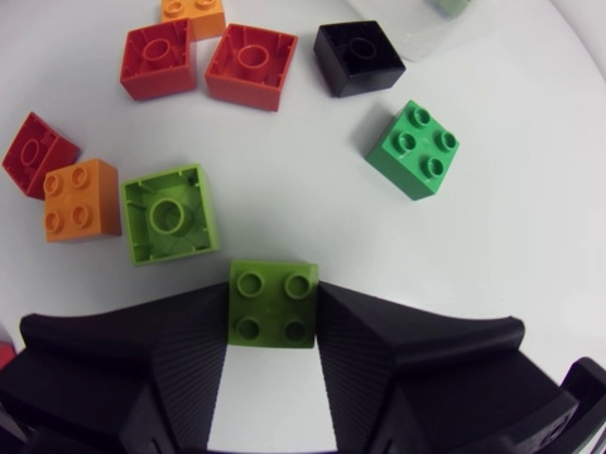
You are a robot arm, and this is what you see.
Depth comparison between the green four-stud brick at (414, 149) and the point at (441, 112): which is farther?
The point at (441, 112).
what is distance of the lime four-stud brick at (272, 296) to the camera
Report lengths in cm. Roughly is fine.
9 cm.
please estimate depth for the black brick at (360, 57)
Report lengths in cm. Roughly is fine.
11 cm.
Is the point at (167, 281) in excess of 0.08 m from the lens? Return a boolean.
True
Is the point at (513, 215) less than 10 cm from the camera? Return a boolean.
False
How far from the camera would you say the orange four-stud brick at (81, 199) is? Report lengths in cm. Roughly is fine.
9 cm.
